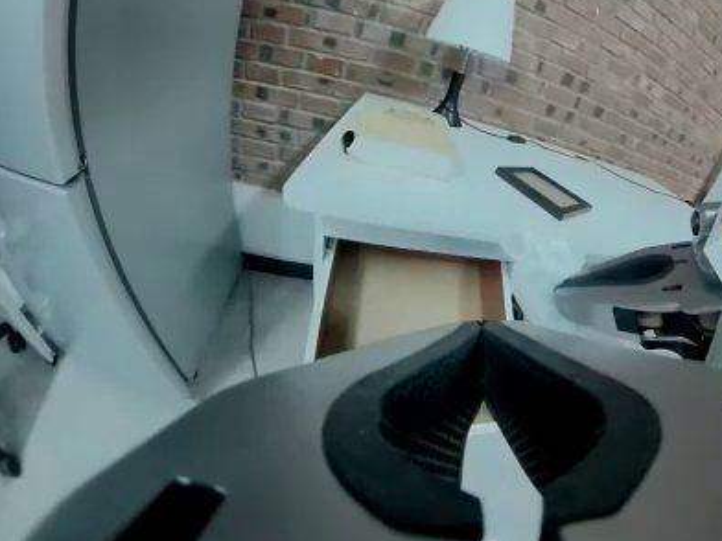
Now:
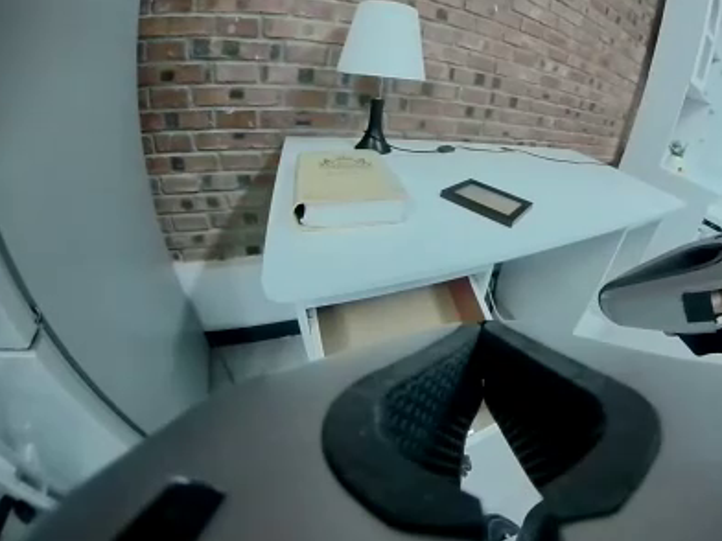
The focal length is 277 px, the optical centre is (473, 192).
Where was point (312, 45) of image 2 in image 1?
[408, 11]
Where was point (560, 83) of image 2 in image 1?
[652, 104]
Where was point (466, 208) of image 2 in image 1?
[519, 191]
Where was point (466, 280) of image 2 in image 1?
[498, 264]
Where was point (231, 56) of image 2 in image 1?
[331, 6]
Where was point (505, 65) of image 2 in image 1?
[597, 71]
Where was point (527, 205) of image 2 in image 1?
[585, 205]
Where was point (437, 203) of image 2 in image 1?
[489, 176]
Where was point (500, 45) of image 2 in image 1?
[595, 49]
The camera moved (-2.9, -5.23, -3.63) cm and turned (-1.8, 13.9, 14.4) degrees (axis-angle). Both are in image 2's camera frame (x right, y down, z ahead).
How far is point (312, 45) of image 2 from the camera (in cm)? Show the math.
Same point in image 1: (408, 11)
Lens distortion: too large to triangulate
Depth ≈ 61.9 cm
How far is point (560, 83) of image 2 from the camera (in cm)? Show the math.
Same point in image 1: (652, 104)
Lens distortion: too large to triangulate
Depth ≈ 117.0 cm
